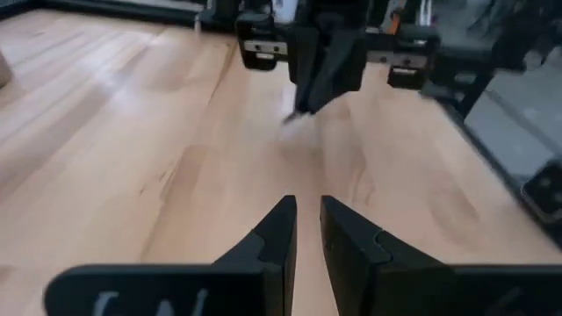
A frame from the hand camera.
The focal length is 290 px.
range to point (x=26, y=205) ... 21.1 centimetres
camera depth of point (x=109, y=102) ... 33.0 centimetres
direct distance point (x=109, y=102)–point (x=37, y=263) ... 20.6 centimetres
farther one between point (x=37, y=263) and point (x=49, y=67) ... point (x=49, y=67)
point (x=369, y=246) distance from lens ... 6.6 centimetres
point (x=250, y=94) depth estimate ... 38.7 centimetres
